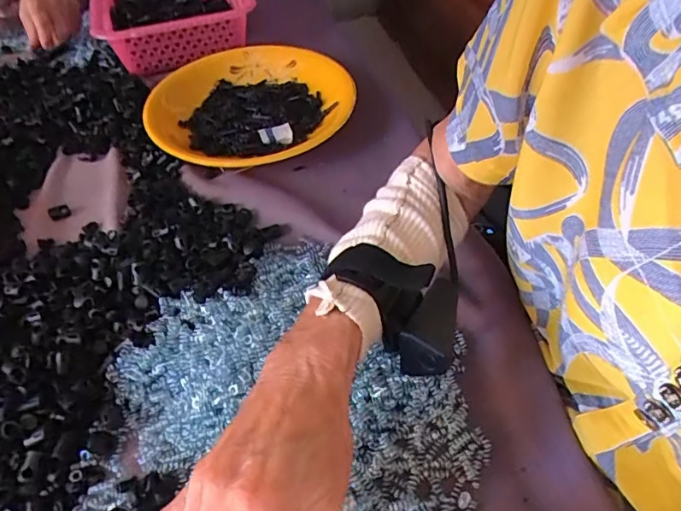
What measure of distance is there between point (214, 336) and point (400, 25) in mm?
1440

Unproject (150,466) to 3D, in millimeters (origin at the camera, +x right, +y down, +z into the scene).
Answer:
(-134, 149, 350)

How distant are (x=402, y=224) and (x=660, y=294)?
15.7 centimetres

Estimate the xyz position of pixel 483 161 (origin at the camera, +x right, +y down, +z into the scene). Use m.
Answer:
(0.092, -0.061, 0.319)

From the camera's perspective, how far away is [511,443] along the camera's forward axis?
1.146 ft

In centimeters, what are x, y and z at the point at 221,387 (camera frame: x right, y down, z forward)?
(-8.7, 9.7, 36.3)

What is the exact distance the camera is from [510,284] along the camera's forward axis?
42.1 cm

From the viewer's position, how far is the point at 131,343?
391mm

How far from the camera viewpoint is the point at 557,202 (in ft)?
0.990

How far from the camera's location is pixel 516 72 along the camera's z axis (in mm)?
266

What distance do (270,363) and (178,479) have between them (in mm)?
135

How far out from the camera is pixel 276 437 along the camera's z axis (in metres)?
0.227

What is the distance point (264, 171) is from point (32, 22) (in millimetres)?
473

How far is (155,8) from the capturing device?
72.0 centimetres

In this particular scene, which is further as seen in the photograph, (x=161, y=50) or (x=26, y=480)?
(x=161, y=50)

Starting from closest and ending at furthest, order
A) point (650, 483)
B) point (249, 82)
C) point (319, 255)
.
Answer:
point (650, 483) < point (319, 255) < point (249, 82)

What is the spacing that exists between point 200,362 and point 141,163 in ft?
0.932

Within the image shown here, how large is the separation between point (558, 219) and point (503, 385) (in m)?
0.139

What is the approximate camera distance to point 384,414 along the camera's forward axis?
14.13 inches

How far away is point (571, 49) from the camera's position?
234mm

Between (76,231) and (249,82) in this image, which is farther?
(249,82)

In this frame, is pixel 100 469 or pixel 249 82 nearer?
pixel 100 469

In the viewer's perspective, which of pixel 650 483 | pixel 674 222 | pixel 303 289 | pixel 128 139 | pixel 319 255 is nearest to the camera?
pixel 674 222
